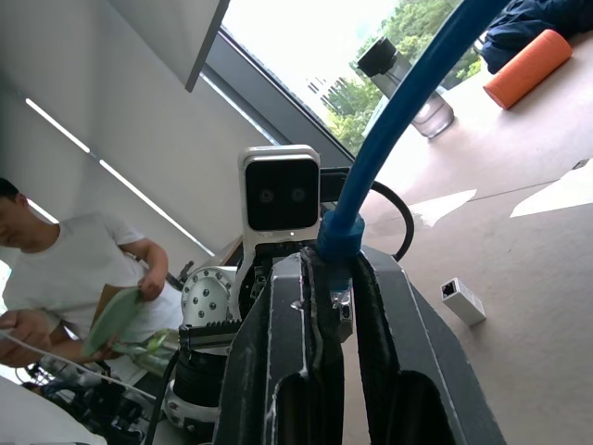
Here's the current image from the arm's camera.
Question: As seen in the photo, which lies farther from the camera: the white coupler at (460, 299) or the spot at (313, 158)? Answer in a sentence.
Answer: The white coupler at (460, 299) is the more distant one.

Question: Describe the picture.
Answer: A robot gripper holds a blue cable over a table with a small white block on it, while a man in a T-shirt stands to the left and a bottle sits near a window.

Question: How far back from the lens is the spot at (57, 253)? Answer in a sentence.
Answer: It's about 1162 millimeters away.

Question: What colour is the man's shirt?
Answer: White.

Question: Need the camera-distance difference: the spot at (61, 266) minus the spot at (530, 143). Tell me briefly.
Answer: by 758 millimeters

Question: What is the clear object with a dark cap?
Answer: It is a transparent bottle standing near the window.

